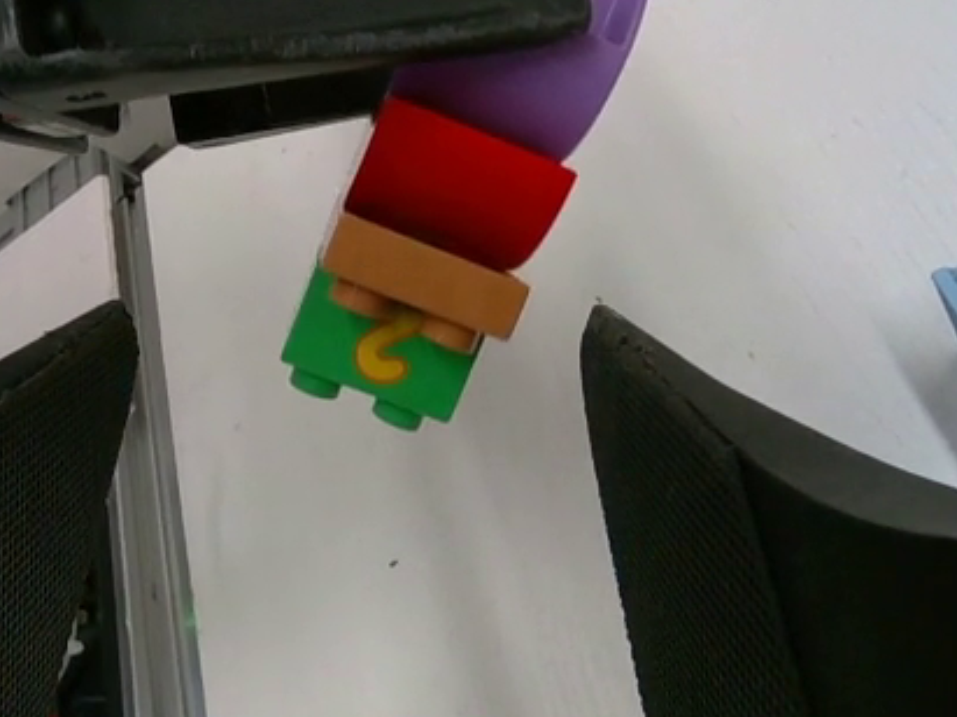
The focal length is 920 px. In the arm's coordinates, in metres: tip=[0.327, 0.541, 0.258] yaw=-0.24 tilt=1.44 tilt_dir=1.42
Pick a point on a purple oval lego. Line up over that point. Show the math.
Purple oval lego: at (536, 96)
Spot straight below the gripper: (355, 327)
Offset right in the picture: about 0.038 m
Offset up in the picture: about 0.026 m
Picture right, in the arm's axes = (cos(yaw), sin(yaw)) = (cos(-0.24), sin(-0.24)) = (0.971, -0.238)
Picture up, in the arm's axes = (-sin(yaw), cos(yaw)) = (0.238, 0.971)
Move = offset right * picture right + offset up * picture up = 0.038 * (0.971, -0.238) + 0.026 * (0.238, 0.971) = (0.043, 0.016) m
Target = tip + move = (0.327, 0.541) + (0.043, 0.016) = (0.370, 0.557) m
Distance to move = sqrt(0.043^2 + 0.016^2) = 0.046 m
Lined up already (within 0.02 m)? 0.046 >= 0.02, so no
